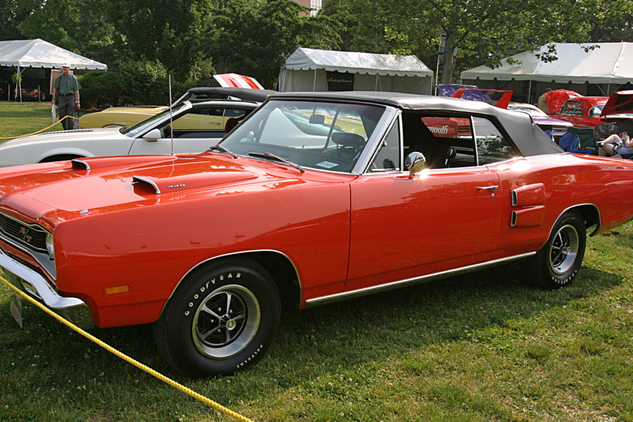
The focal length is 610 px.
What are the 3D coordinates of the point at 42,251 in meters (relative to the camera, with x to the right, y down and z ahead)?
(-1.48, 0.22, 3.23)

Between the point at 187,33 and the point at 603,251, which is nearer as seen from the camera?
the point at 603,251

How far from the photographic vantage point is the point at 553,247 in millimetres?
5496

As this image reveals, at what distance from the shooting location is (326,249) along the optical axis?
369cm

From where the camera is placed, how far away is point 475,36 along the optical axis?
85.3 feet

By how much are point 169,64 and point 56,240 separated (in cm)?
2843

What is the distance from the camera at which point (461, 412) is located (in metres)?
3.41

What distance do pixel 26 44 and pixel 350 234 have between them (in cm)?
3398

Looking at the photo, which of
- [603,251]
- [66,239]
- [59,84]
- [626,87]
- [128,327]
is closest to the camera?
[66,239]

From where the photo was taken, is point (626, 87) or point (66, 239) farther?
point (626, 87)

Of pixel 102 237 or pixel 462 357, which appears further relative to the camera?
pixel 462 357

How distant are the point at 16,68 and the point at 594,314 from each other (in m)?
40.6

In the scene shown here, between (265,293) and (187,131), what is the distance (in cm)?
484

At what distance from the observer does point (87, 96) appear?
25.3 meters

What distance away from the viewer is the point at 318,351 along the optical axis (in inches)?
158

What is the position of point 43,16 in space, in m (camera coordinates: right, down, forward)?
(-20.46, -14.58, 44.60)

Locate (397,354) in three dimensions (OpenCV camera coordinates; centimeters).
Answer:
(53, 94, 405)

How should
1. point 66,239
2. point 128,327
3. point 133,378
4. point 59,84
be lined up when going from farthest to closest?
point 59,84 > point 128,327 > point 133,378 > point 66,239

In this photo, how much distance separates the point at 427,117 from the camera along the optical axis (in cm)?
469

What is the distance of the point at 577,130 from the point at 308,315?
11.4m

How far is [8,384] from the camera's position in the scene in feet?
11.0

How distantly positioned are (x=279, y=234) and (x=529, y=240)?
8.04ft

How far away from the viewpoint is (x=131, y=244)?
299 centimetres
